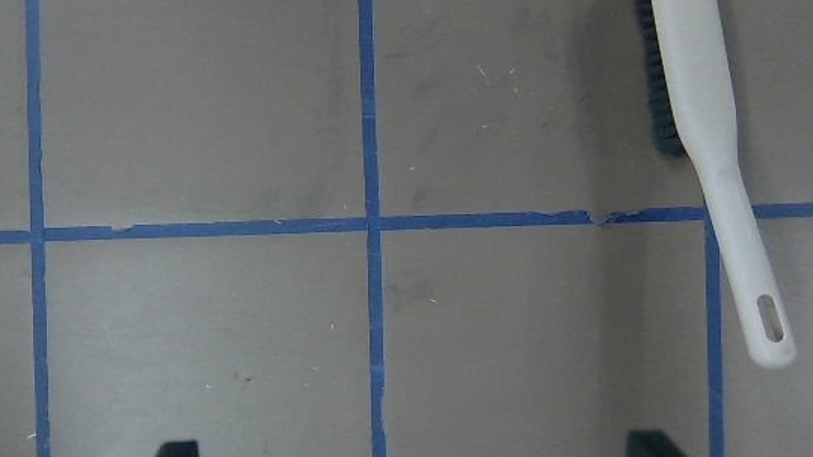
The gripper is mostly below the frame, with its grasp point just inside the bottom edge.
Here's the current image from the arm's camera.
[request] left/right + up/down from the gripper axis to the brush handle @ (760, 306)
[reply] Right by 22.3 centimetres, down by 3.1 centimetres.
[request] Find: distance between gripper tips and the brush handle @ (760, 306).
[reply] 33.6 centimetres.
